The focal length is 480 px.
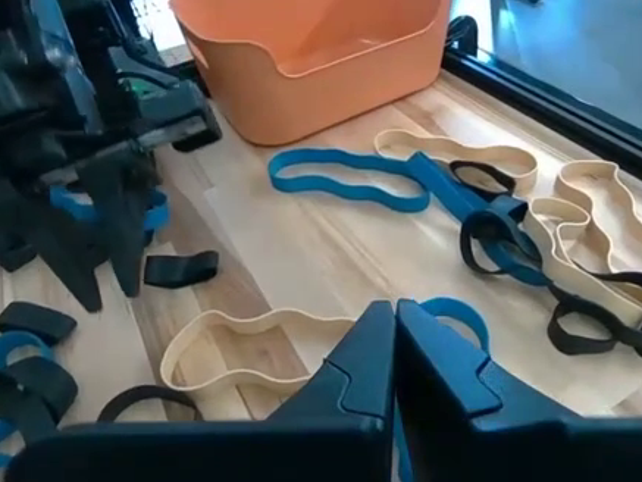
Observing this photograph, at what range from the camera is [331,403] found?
0.200 ft

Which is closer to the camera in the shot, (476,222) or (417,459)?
(417,459)

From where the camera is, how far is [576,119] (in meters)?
0.428

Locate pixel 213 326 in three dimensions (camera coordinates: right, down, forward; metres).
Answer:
(-0.075, 0.060, 0.341)

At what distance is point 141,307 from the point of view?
36.3 cm

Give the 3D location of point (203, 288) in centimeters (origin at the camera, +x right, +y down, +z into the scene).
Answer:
(-8.8, 3.6, 36.7)

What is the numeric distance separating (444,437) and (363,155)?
0.388 metres

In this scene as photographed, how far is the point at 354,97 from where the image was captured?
0.486 m

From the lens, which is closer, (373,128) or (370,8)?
(373,128)

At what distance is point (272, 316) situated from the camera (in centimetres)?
33.0

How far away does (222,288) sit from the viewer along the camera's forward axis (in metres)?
0.364

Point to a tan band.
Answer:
(241, 340)

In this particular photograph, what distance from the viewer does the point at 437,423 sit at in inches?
2.72

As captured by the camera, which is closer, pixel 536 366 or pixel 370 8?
pixel 536 366

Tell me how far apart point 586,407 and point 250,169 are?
343 millimetres

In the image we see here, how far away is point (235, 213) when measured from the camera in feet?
1.391

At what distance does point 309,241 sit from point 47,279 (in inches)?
8.40

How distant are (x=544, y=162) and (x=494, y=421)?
0.411m
